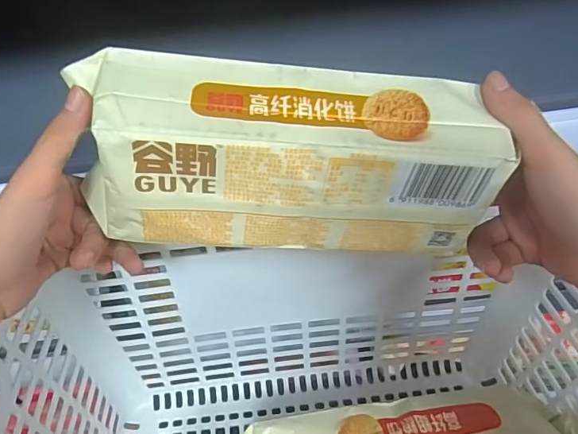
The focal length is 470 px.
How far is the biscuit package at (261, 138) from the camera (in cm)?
26.4
